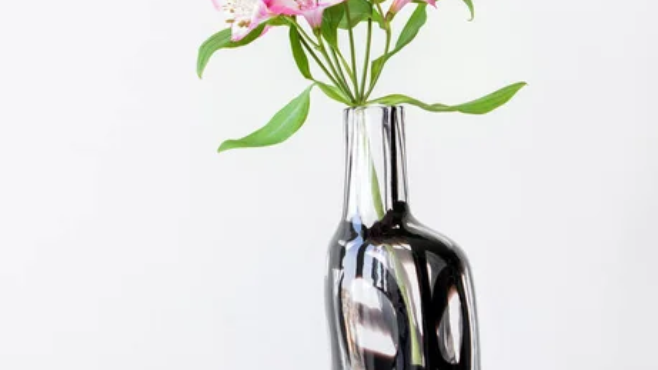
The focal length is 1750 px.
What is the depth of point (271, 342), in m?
1.252
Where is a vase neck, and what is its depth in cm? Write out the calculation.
Location: (374, 163)
Edges: (371, 225), (376, 106)
Apparent size = sqrt((376 - 371)^2 + (225 - 106)^2) = 119 px
Real size ≈ 6.8 cm
Distance from the camera = focal length * real size / apparent size = 1750 * 6.8 / 119 = 100.0 cm
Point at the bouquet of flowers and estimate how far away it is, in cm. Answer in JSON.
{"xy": [337, 3], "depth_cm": 98.0}
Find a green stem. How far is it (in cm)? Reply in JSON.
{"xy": [413, 352], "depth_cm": 97.7}
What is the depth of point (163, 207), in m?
1.257
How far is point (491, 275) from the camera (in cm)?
124.3
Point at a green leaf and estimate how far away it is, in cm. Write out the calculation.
Location: (457, 107)
Edges: (370, 102), (525, 85)
Apparent size = sqrt((525 - 370)^2 + (102 - 85)^2) = 156 px
Real size ≈ 9.1 cm
Distance from the camera = focal length * real size / apparent size = 1750 * 9.1 / 156 = 102.1 cm
